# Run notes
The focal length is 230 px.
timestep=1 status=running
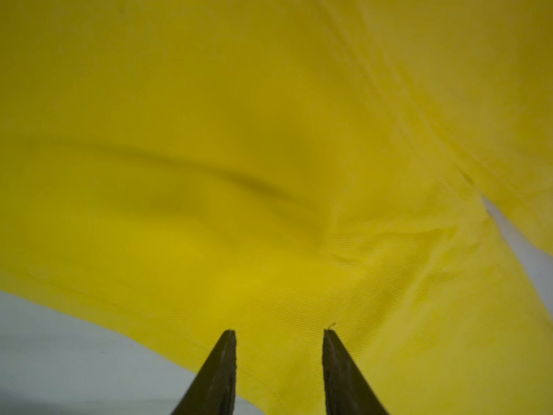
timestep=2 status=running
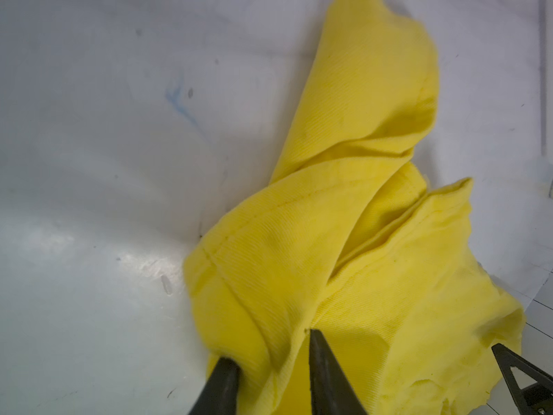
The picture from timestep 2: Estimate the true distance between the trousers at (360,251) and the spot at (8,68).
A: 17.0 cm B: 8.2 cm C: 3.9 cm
A
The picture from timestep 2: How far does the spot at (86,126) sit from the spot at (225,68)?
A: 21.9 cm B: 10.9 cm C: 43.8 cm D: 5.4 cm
D
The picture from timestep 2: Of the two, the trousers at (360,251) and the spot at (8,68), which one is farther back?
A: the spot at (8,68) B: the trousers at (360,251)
B
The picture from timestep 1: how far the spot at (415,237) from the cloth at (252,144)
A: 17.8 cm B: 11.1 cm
B
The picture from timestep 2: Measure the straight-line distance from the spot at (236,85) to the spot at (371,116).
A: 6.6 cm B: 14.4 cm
A
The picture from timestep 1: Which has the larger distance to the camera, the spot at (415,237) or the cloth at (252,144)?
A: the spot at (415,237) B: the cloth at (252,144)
A
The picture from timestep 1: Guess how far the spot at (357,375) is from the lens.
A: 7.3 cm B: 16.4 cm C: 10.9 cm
A
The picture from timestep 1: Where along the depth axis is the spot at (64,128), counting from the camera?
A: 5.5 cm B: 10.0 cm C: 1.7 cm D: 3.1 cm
B
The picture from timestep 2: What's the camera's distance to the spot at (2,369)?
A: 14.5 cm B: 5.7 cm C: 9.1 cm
C
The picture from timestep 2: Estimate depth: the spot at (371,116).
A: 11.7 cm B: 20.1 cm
A
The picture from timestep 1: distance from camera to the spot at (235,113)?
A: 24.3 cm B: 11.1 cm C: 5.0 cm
B
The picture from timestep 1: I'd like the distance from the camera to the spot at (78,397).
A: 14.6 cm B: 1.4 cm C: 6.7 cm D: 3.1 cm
A
